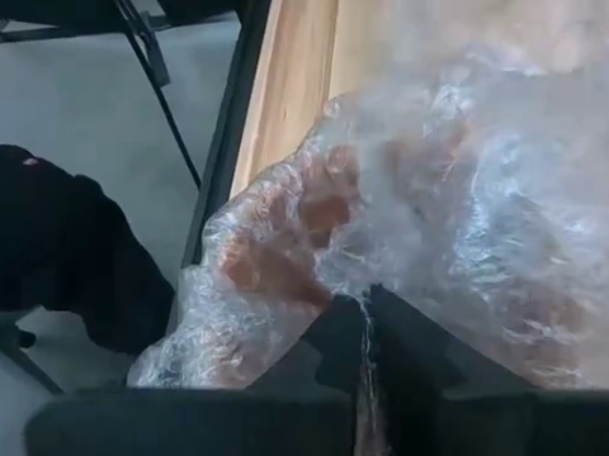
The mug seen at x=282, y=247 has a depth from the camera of 5.2 in.
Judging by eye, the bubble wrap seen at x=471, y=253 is 5.3 in from the camera.
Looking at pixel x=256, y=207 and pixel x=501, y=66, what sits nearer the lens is pixel x=256, y=207.
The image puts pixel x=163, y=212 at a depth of 43.6 in.
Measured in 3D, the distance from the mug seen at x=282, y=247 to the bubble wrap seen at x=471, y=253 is 2.4 in.
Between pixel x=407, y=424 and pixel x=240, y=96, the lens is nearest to pixel x=407, y=424.
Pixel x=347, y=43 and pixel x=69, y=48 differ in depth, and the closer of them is pixel x=347, y=43.
